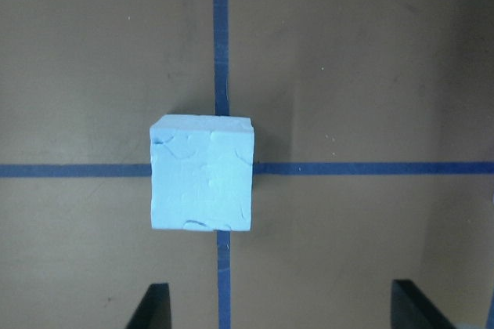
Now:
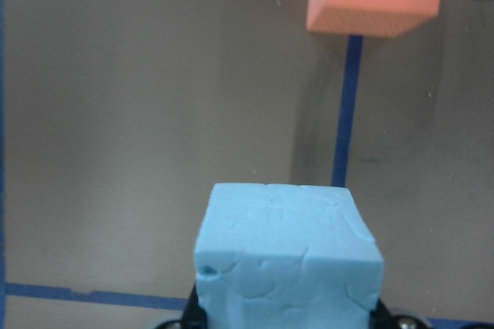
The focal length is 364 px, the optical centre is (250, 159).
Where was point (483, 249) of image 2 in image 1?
[377, 89]
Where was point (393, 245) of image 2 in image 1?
[285, 93]
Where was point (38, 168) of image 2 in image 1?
out of view
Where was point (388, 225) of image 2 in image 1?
[278, 72]
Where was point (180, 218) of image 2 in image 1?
[60, 81]
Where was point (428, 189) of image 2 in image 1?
[315, 29]
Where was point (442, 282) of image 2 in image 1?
[339, 128]
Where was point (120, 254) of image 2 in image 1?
[5, 126]
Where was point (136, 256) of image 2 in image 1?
[22, 127]
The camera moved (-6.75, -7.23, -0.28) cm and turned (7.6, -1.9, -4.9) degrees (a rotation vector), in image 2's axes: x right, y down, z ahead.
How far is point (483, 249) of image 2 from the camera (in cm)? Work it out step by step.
In image 1: (377, 89)
Lens distortion: small
Without the rotation = (377, 89) rotated by (-7.6, 1.9, 4.9) degrees = (392, 149)
Parallax in y = 149 - 249 = -100 px
Pixels from centre = 149 - 159 = -10 px
Depth = (focal length × move down - pixels from centre × move ahead) / parallax = (364 × (-7.23) - (-10) × (-0.28)) / (-100) = (-2631.72 - 2.8) / (-100) = -2634.52 / (-100) = 26.3 cm
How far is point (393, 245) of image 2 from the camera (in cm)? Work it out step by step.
In image 1: (285, 93)
Lens distortion: small
Without the rotation = (285, 93) rotated by (-7.6, 1.9, 4.9) degrees = (300, 145)
Parallax in y = 145 - 245 = -100 px
Pixels from centre = 145 - 159 = -14 px
Depth = (focal length × move down - pixels from centre × move ahead) / parallax = (364 × (-7.23) - (-14) × (-0.28)) / (-100) = (-2631.72 - 3.92) / (-100) = -2635.64 / (-100) = 26.4 cm
